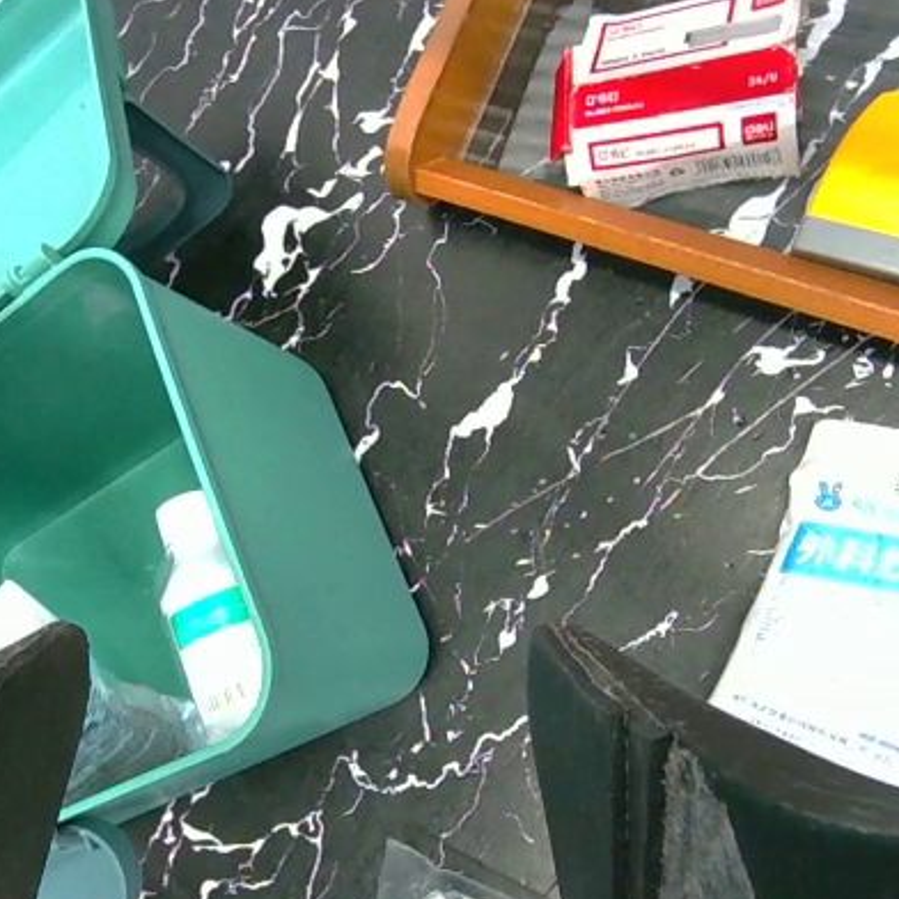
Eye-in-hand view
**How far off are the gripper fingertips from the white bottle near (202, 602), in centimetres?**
19

